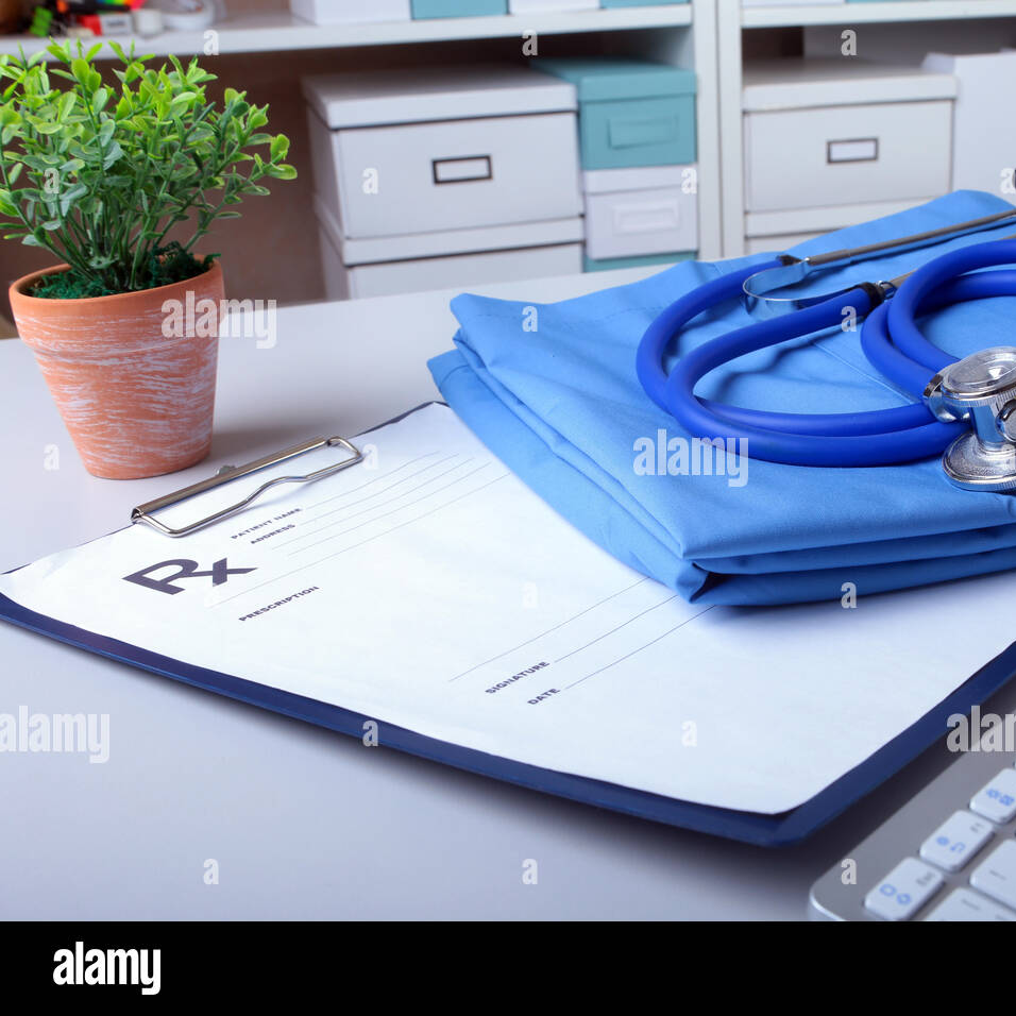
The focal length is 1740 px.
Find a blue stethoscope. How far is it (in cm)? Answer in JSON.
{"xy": [898, 349], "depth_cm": 82.4}
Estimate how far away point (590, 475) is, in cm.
78.6
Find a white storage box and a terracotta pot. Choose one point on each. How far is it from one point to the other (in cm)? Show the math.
White storage box: at (442, 148), depth ≈ 168.8 cm
Terracotta pot: at (129, 369), depth ≈ 82.5 cm
Difference across the image ≈ 28.5 cm
Depth difference = 168.8 − 82.5 = 86.3 cm
Total distance = √(difference across the image² + depth difference²) = √(28.5² + 86.3²) = 90.9 cm
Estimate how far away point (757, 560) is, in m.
0.73
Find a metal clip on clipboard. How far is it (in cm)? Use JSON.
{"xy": [238, 473], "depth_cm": 82.8}
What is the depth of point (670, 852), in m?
0.67
